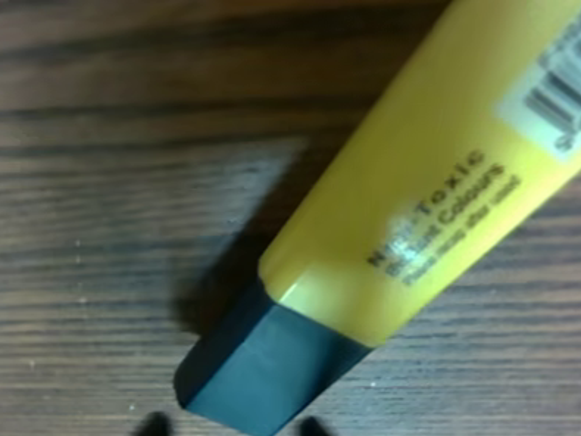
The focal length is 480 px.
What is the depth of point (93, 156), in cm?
7.9
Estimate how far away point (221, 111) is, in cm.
7.3
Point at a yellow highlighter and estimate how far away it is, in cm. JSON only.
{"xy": [533, 75], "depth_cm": 5.1}
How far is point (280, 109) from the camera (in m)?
0.072
